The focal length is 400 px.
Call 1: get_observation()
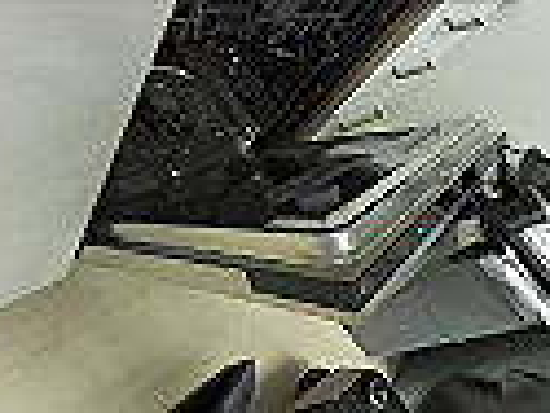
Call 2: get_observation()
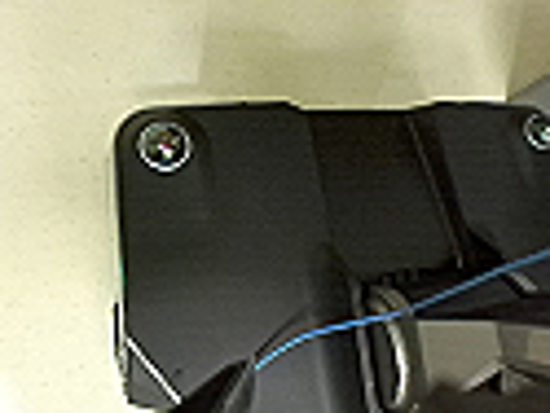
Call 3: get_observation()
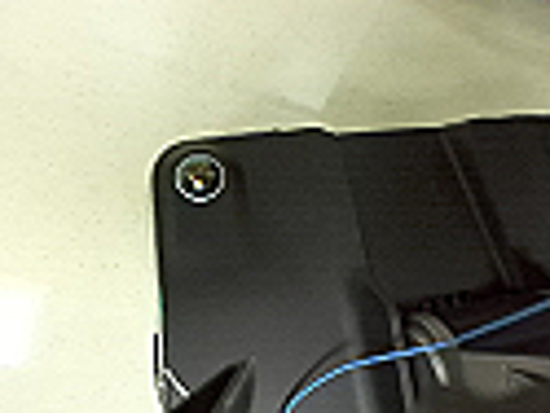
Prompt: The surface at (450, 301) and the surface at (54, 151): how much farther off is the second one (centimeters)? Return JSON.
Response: {"estimate_cm": 28.3}

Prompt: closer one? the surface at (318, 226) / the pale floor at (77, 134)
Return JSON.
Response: {"estimate": "surface at (318, 226)"}

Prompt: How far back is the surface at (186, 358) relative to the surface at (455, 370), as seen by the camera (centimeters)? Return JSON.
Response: {"estimate_cm": 8.4}

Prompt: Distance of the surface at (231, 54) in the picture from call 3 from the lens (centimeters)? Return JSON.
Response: {"estimate_cm": 82.5}

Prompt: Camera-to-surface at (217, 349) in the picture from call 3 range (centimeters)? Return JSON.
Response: {"estimate_cm": 40.6}

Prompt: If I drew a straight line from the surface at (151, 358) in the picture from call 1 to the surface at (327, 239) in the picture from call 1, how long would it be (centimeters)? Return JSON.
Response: {"estimate_cm": 80.4}

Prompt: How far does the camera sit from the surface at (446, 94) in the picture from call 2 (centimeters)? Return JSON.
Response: {"estimate_cm": 91.6}

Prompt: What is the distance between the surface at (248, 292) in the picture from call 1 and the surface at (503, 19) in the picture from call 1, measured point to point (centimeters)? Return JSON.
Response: {"estimate_cm": 124.7}

